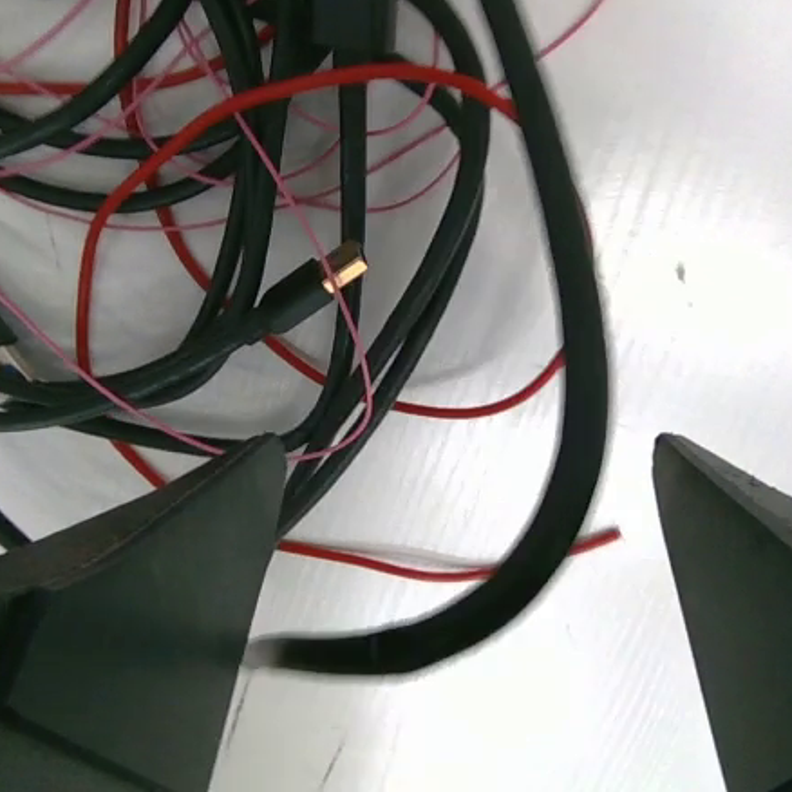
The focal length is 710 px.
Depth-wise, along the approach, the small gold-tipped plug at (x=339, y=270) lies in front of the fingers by 5.1 cm.
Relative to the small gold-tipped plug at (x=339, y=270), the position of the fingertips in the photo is lower.
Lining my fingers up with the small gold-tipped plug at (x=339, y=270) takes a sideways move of 3.2 cm left.
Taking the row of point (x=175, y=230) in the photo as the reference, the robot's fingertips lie below it.
